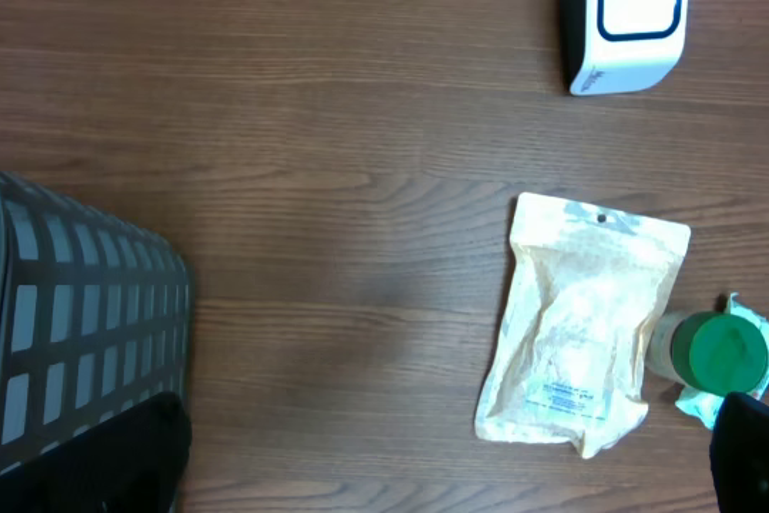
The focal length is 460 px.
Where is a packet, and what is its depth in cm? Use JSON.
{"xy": [598, 255], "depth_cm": 41.9}
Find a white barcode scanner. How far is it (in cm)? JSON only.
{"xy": [624, 34], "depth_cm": 38.5}
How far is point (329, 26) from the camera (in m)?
0.435
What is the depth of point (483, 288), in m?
0.434
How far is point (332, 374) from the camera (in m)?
0.423
